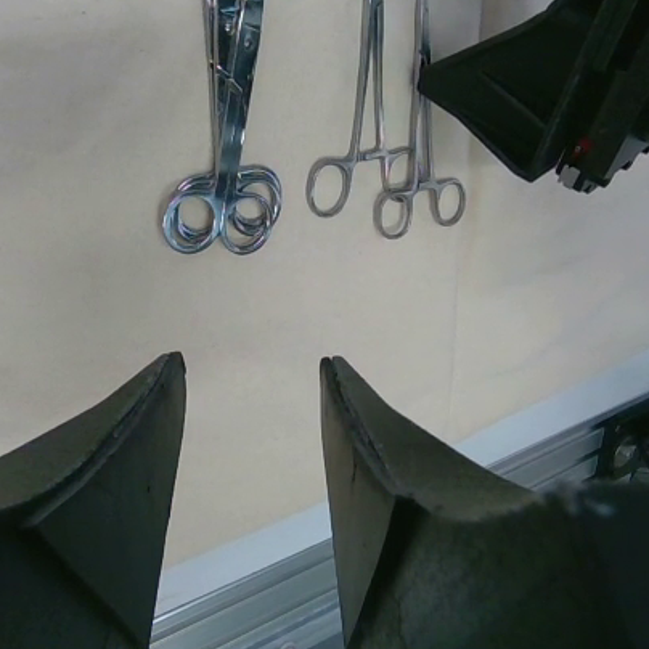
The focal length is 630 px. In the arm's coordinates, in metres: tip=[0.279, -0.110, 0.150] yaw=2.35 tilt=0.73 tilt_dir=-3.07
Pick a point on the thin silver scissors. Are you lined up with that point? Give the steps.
Thin silver scissors: at (370, 55)
Going straight down, the gripper lands at: (104, 236)
Error right in the picture ≈ 0.129 m
Error up in the picture ≈ 0.071 m
Picture right, in the arm's axes = (cos(yaw), sin(yaw)) = (cos(2.35), sin(2.35)) = (-0.703, 0.711)
Picture up, in the arm's axes = (-sin(yaw), cos(yaw)) = (-0.711, -0.703)
Move = error right × picture right + error up × picture up = 0.129 × (-0.703, 0.711) + 0.071 × (-0.711, -0.703) = (-0.141, 0.042) m
New position = tip + move = (0.279, -0.110) + (-0.141, 0.042) = (0.138, -0.068) m
Distance to move = √((-0.141)² + 0.042²) = 0.147 m
Lined up (within 0.02 m)? 0.147 ≥ 0.02, so no
